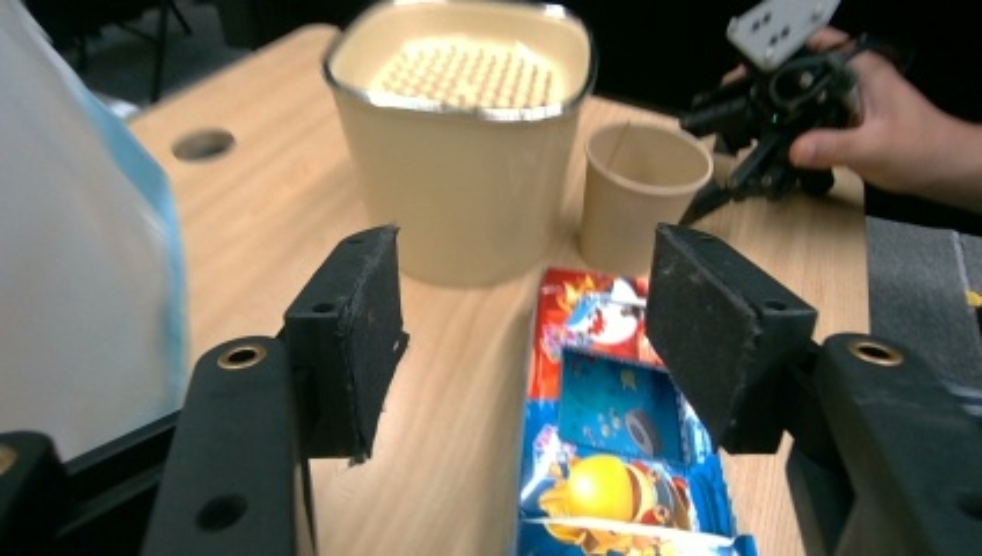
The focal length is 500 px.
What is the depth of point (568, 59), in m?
0.30
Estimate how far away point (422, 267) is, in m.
0.32
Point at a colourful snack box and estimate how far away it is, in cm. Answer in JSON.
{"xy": [614, 427], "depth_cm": 26.9}
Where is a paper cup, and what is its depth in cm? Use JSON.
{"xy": [642, 193], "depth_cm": 28.1}
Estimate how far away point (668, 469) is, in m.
0.22
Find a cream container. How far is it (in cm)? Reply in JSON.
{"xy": [464, 140], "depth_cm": 24.4}
